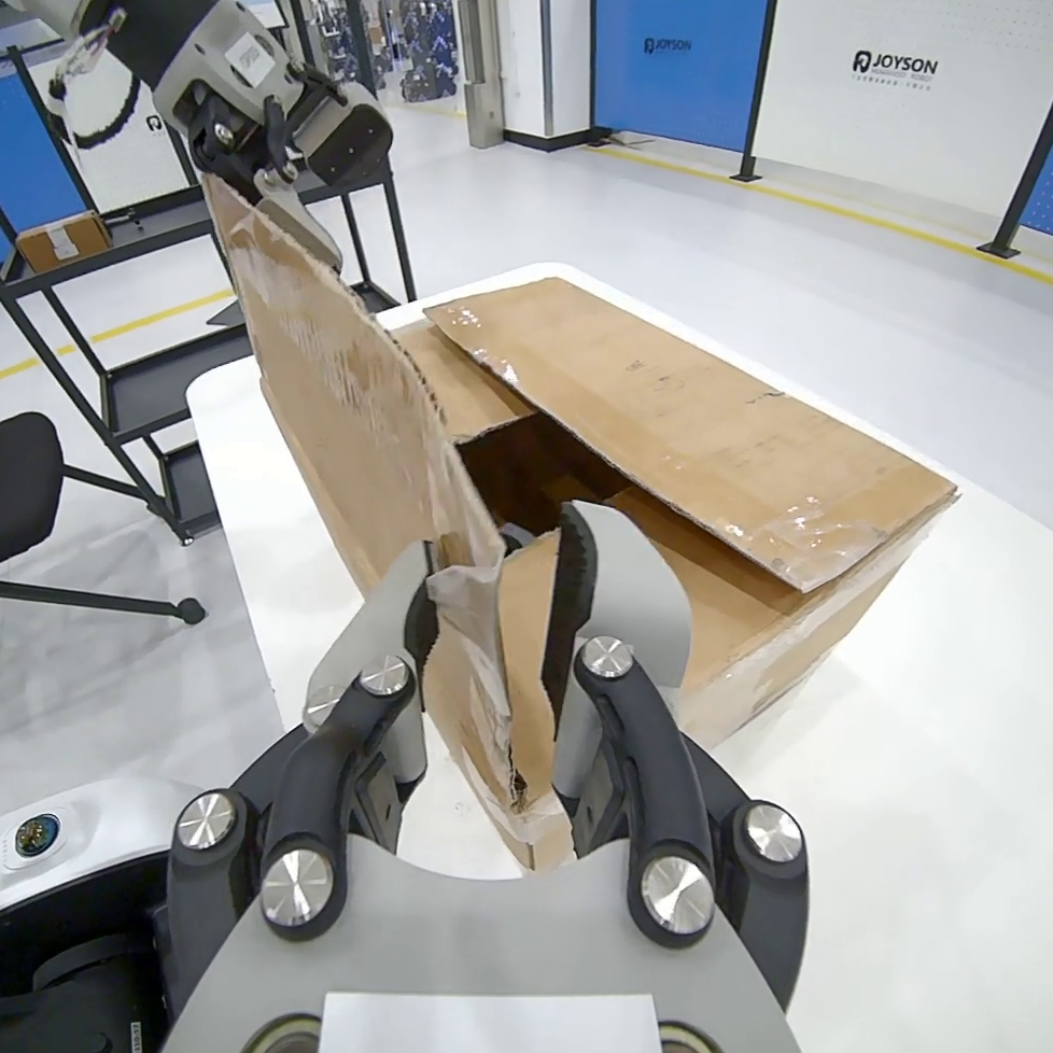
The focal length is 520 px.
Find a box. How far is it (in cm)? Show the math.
Pixel: (47, 246)
Edges: (21, 255), (105, 227)
Apparent span = √((105 − 21)² + (255 − 227)²) = 89 px
True span ≈ 15.6 cm
Depth = focal length × true span ÷ apparent span = 520 × 15.6 ÷ 89 = 91.1 cm
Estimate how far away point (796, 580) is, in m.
0.187
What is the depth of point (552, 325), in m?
0.347
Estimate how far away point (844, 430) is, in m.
0.249
